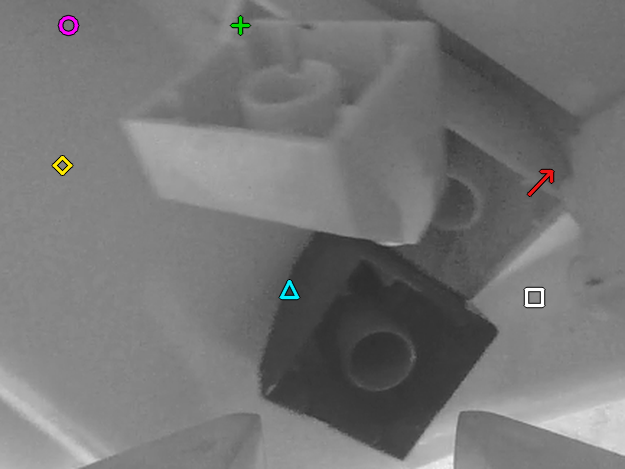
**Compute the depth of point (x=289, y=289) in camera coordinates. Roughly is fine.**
Roughly 117 mm.

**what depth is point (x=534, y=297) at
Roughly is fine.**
Looks like 107 mm.

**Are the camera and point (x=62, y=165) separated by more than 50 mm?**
Yes

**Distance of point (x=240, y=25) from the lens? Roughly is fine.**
Approximately 91 mm.

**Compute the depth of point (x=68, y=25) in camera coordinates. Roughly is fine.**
Maybe 119 mm.

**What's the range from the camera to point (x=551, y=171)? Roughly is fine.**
Around 89 mm.

